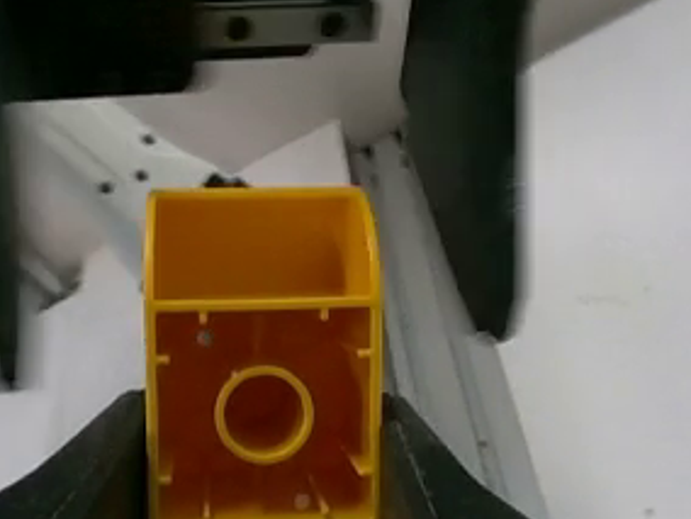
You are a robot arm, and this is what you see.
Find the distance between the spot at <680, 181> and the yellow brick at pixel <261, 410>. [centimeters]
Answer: ~48.8 cm
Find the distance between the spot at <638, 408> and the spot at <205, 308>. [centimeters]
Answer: ~38.9 cm
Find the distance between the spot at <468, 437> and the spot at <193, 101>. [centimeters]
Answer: ~42.5 cm
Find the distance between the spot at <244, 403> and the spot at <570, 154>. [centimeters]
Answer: ~53.9 cm
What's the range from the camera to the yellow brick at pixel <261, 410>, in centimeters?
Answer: ~13.5 cm
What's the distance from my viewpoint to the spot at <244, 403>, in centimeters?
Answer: ~13.5 cm
